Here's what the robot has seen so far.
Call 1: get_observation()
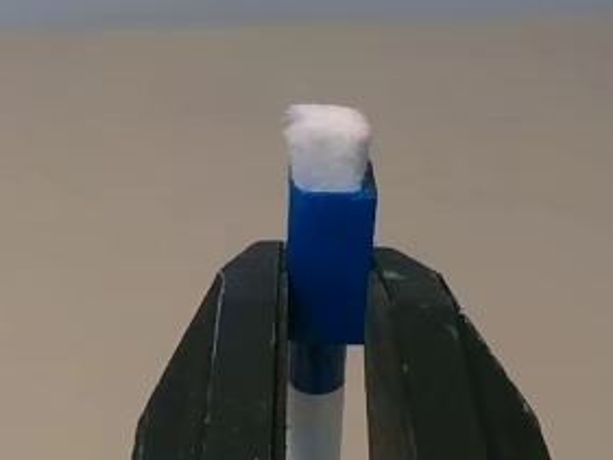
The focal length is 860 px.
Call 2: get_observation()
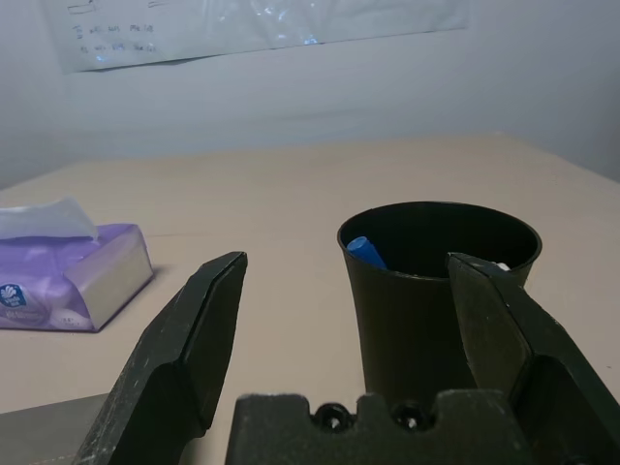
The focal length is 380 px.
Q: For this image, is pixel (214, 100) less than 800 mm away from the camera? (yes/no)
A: no
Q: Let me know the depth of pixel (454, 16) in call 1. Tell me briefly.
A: Approximately 1400 mm.
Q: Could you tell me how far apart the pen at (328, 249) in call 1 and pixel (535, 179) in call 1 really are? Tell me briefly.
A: Best guess: 569 mm.
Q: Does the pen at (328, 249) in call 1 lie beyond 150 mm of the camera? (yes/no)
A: no
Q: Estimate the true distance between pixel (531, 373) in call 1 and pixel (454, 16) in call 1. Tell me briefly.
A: The distance is about 1034 mm.
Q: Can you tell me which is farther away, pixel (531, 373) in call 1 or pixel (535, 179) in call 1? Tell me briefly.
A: Pixel (535, 179) in call 1.
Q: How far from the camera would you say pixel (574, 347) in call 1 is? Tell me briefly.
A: 482 mm or so.
